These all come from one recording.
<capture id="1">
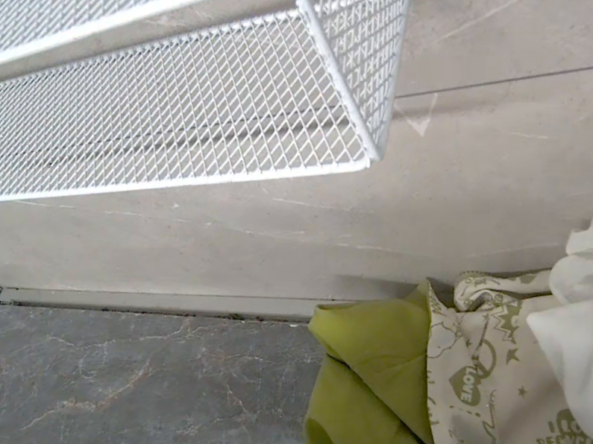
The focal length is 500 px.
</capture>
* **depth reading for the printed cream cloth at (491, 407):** 34.9 cm
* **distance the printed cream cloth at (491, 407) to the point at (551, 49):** 22.7 cm
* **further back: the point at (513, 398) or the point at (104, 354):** the point at (104, 354)
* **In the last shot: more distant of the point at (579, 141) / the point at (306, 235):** the point at (306, 235)
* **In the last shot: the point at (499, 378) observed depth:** 36.1 cm
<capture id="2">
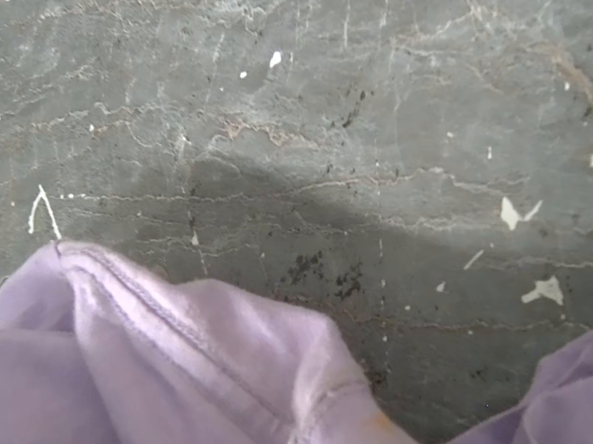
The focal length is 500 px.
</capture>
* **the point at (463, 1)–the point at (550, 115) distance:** 4.9 cm
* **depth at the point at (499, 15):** 16.5 cm
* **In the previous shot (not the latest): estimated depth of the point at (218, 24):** 31.6 cm
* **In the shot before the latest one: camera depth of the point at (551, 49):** 27.1 cm
